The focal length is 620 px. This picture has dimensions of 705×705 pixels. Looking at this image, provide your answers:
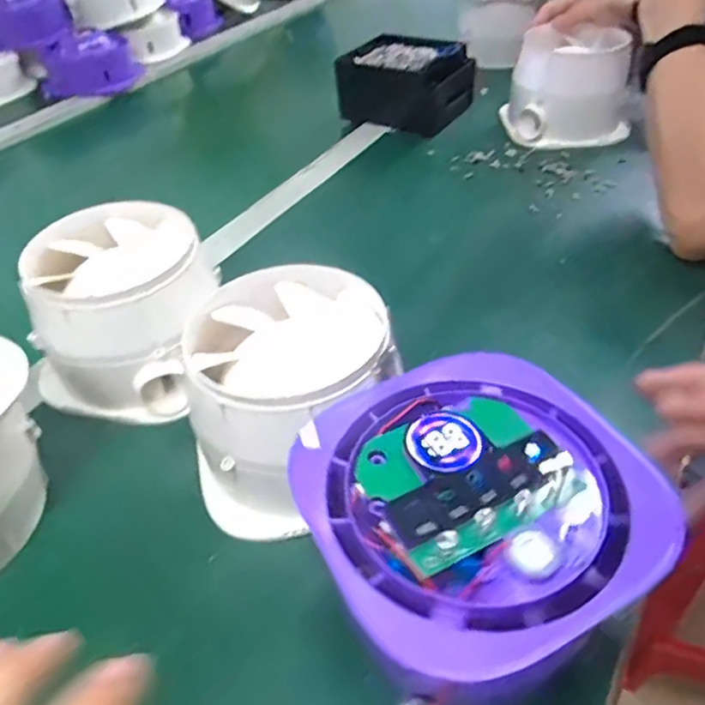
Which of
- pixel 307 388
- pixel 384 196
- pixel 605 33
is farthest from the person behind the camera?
pixel 605 33

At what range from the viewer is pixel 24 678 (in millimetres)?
166

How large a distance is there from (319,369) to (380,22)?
168.2 centimetres

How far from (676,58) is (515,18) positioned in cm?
37.0

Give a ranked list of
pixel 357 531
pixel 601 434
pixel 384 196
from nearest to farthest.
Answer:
1. pixel 357 531
2. pixel 601 434
3. pixel 384 196

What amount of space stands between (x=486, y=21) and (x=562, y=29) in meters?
0.165

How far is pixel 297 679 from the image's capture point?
1.164 ft

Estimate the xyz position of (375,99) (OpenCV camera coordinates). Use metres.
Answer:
(0.027, -0.305, 0.744)

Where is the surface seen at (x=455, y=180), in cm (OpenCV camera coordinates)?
(10.9, -18.2, 65.2)

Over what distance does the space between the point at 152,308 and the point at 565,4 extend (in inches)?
23.40

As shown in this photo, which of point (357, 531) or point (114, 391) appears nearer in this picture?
point (357, 531)

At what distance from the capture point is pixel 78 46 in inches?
34.88

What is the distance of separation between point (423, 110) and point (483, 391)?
0.525 meters

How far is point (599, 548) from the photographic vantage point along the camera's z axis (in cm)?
23.7

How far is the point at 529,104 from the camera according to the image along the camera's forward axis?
0.687 meters

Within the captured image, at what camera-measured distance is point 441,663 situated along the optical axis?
0.676ft

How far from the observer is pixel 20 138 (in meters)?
0.859

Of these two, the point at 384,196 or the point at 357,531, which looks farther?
the point at 384,196

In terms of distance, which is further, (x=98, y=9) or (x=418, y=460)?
(x=98, y=9)

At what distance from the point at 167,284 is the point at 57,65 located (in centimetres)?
67.7

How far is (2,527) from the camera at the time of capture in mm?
334

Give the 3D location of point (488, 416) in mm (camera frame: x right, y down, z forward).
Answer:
(64, 30, 290)

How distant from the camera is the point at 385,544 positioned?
0.244 m
